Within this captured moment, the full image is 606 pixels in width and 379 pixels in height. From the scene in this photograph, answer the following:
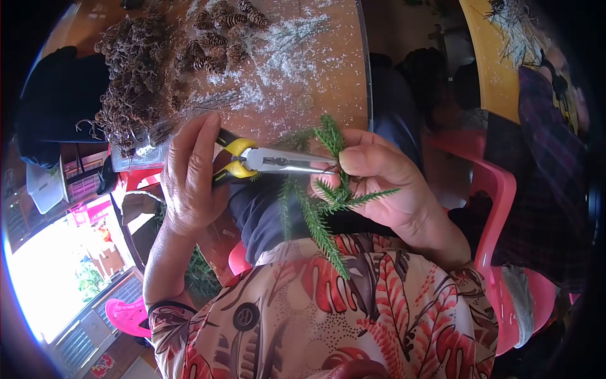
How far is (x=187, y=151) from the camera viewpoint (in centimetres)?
14.0

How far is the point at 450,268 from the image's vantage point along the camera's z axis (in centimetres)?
19.5

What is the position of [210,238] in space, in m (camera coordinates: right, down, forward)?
(-0.242, 0.116, 0.473)

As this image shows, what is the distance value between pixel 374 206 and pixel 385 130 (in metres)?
0.225

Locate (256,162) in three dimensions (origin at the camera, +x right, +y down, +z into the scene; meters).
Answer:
(-0.033, -0.025, 0.143)

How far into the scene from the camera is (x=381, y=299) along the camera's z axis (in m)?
0.171

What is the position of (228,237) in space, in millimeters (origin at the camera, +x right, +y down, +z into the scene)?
(-208, 124, 531)

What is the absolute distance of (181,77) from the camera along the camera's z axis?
268mm

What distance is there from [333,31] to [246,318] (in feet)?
1.259

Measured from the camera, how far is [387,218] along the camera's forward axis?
6.72 inches

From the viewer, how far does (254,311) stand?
194 millimetres

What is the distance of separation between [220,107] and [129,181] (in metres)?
0.620

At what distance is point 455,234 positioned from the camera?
0.190 m

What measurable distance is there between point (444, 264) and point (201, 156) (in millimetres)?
303

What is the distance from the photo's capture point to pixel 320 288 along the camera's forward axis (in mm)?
199

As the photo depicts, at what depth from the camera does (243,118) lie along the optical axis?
0.883 feet
